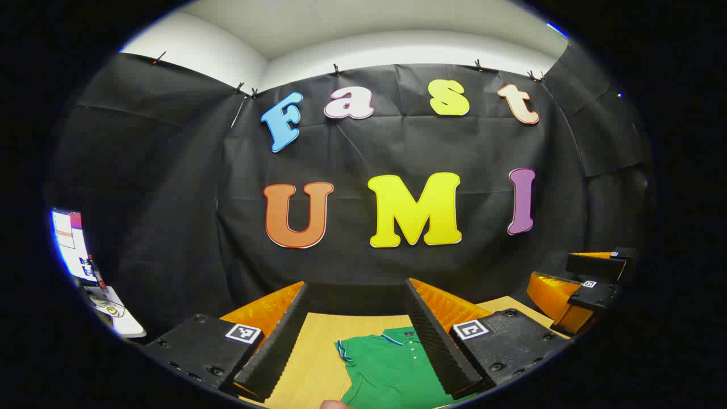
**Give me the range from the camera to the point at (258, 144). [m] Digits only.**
0.673

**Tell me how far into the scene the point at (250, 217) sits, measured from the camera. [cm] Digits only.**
64.5

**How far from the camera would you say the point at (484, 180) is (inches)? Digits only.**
20.7

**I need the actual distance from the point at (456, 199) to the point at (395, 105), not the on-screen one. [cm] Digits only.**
49.2

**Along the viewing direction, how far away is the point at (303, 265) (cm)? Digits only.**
60.5

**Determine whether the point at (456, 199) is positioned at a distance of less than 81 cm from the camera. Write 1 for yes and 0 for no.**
1

